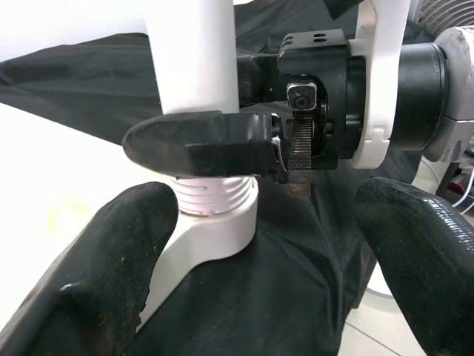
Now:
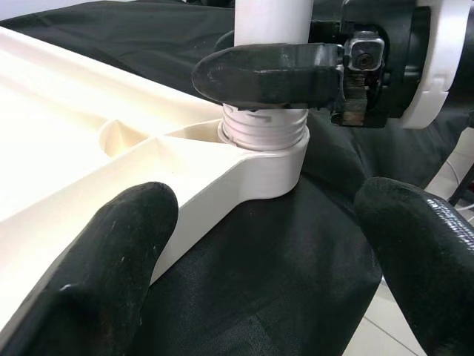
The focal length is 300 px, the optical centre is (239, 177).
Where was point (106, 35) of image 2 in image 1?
[67, 89]
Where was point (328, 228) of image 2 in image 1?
[283, 285]
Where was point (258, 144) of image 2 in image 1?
[205, 210]
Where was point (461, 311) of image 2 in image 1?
on the gripper
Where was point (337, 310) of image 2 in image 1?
out of view
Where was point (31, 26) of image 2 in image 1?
out of view
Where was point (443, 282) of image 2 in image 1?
on the gripper
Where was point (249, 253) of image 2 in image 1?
[204, 323]
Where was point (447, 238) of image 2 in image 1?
on the gripper
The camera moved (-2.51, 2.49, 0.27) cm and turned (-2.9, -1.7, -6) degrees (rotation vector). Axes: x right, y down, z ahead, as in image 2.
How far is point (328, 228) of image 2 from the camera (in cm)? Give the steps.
Match in image 1: (283, 285)
Lens distortion: small
Without the rotation = (283, 285) rotated by (2.9, 1.7, 6) degrees = (281, 273)
Shift in x = 281 - 328 = -47 px
Pixels from centre = 281 - 239 = 42 px
Depth = (focal length * move right - pixels from centre * move ahead) / shift = (300 * (-2.51) - 42 * 0.27) / (-47) = (-753 - 11.34) / (-47) = -764.34 / (-47) = 16.3 cm
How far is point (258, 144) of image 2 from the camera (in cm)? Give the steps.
Match in image 1: (205, 210)
Lens distortion: small
Without the rotation = (205, 210) rotated by (2.9, 1.7, 6) degrees = (212, 191)
Shift in y = 191 - 144 = 47 px
Pixels from centre = 191 - 177 = 14 px
Depth = (focal length * move down - pixels from centre * move ahead) / shift = (300 * 2.49 - 14 * 0.27) / 47 = (747 - 3.78) / 47 = 743.22 / 47 = 15.8 cm
